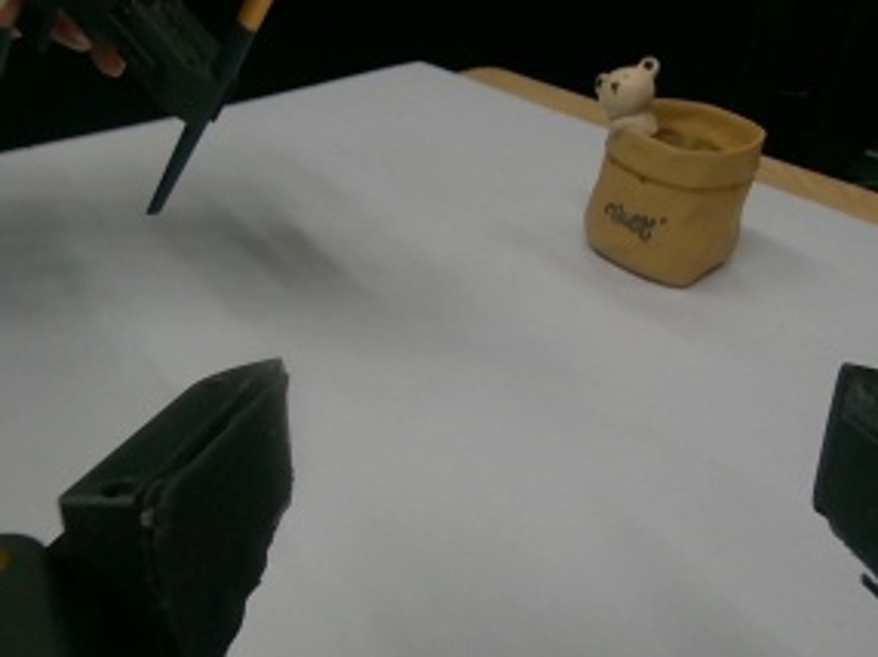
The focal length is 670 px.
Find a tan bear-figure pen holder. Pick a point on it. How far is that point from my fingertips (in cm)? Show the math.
Where the fingertips would meet: at (539, 406), depth ~ 11.2 cm
Tan bear-figure pen holder: at (661, 219), depth ~ 34.1 cm
Ahead = object depth - fingertip depth = 34.1 - 11.2 = 22.9 cm
Right of the fingertips ~ 8.0 cm
Down from the fingertips ~ -8.2 cm
Total distance = sqrt(ahead**2 + right**2 + down**2) = sqrt(22.9**2 + 8.0**2 + (-8.2)**2) = 25.6 cm
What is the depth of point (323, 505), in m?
0.249
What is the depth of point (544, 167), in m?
0.489
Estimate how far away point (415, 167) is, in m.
0.489
